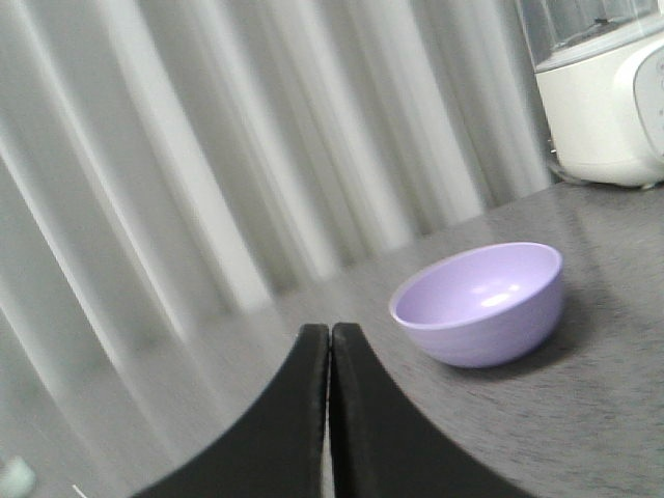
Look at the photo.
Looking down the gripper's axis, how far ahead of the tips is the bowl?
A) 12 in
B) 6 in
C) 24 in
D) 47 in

A) 12 in

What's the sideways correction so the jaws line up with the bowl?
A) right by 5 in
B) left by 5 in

A) right by 5 in

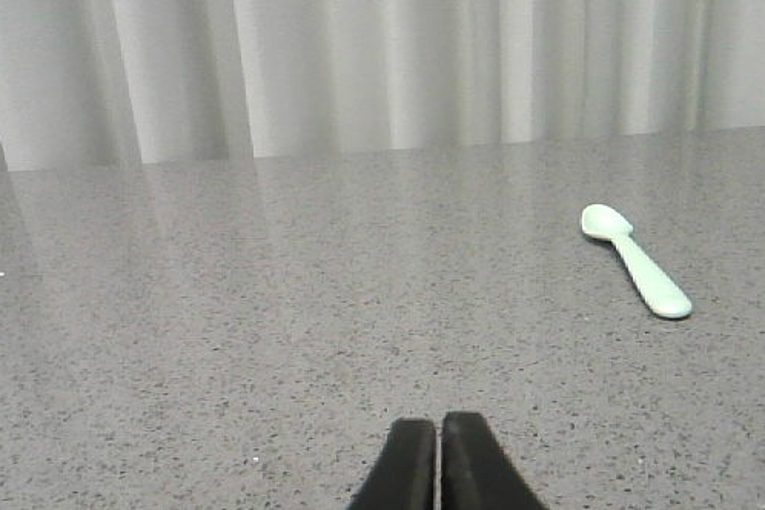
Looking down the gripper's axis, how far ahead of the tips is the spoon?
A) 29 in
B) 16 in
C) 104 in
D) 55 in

B) 16 in

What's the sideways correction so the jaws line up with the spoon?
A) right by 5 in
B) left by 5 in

A) right by 5 in

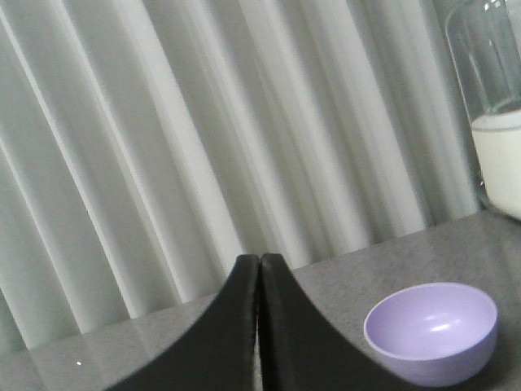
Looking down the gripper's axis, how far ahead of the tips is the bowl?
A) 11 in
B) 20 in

A) 11 in

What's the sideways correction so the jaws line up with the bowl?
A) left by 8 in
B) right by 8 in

B) right by 8 in

